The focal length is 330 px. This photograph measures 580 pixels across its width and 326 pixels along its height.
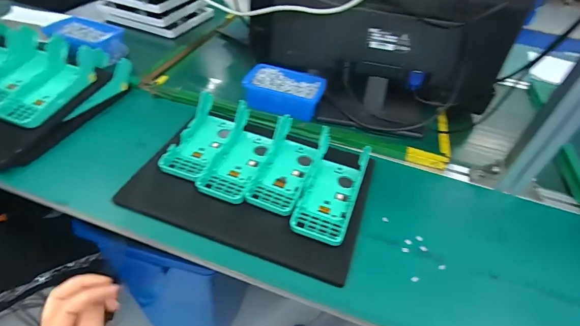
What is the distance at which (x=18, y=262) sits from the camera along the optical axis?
0.570m

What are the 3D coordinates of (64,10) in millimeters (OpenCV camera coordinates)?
(-642, -434, 928)

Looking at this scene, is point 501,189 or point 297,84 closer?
point 501,189

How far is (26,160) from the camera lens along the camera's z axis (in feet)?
1.650

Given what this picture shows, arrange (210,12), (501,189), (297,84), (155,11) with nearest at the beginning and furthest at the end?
(501,189)
(297,84)
(155,11)
(210,12)

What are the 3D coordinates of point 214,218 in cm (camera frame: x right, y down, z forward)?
(-11.4, 8.5, 49.7)

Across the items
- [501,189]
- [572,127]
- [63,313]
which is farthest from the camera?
[501,189]

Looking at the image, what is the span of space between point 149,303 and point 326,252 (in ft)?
2.626

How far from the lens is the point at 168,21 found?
0.825 m

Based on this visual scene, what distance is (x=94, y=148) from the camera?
1.779 feet

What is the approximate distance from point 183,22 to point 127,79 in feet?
1.017

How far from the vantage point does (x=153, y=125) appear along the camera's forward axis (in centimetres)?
60.9

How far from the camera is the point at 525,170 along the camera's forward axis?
52.4 cm

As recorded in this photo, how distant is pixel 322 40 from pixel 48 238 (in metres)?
0.634

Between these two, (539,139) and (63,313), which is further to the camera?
(539,139)

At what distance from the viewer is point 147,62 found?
0.815 meters

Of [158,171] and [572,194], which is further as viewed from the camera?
[572,194]

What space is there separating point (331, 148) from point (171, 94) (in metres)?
0.357

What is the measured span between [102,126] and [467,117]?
2.473 feet

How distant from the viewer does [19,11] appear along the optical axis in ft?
2.850

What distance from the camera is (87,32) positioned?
2.456 ft

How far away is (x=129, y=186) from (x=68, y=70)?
31.4 cm

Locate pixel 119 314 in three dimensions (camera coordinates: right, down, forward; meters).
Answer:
(-0.519, 0.462, 0.991)
